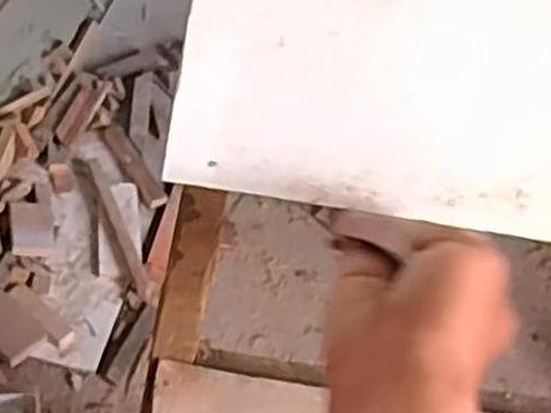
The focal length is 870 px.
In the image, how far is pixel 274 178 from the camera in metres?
0.456

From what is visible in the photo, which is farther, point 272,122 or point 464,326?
point 272,122

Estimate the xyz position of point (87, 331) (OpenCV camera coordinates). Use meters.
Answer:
(-0.236, 0.157, 1.074)

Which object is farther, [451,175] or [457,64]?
[451,175]

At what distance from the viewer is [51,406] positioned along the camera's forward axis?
3.281 ft

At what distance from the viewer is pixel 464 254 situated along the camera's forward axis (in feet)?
1.261

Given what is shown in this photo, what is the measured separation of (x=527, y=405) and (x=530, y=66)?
0.982ft

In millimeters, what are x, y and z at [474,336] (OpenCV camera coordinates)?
(78, 52, 365)

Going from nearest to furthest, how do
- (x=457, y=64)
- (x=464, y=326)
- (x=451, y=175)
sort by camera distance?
(x=464, y=326) < (x=457, y=64) < (x=451, y=175)

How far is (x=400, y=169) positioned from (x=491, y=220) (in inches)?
2.31

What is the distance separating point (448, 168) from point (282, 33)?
4.50 inches

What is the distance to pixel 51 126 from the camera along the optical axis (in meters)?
1.302

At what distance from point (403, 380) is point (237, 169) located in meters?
0.150

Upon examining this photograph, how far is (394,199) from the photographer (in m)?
0.462

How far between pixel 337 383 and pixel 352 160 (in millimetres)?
127

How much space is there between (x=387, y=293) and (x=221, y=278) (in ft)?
2.718

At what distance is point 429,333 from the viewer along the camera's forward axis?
0.358 m

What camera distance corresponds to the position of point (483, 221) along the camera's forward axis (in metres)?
0.471

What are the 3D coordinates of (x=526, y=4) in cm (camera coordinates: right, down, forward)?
(10.5, -8.6, 38.4)

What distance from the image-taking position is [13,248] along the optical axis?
3.665 ft

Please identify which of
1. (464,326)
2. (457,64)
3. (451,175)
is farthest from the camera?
(451,175)

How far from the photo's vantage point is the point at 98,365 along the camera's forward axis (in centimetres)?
105.0

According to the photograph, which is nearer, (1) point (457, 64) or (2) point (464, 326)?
(2) point (464, 326)
